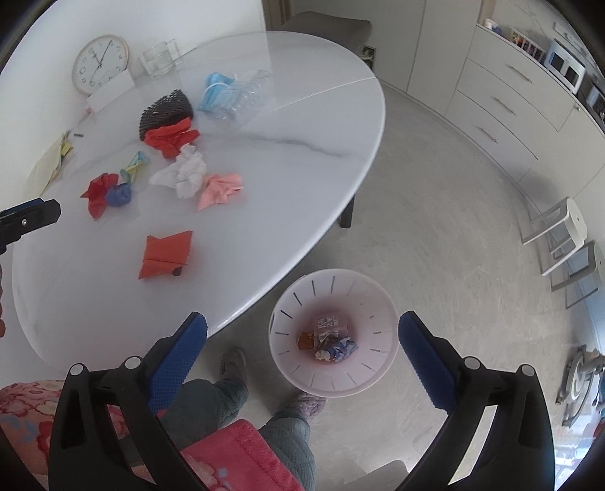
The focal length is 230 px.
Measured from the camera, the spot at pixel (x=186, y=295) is 22.5 cm away.
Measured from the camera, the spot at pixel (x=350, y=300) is 56.2 cm away.
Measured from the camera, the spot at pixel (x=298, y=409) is 72.2 cm away.
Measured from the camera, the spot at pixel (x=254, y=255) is 23.9 cm away.
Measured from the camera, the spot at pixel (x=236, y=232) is 25.1 cm away.
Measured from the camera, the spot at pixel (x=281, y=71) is 41.1 cm away.
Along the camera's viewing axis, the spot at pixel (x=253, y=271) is 23.2 cm out.
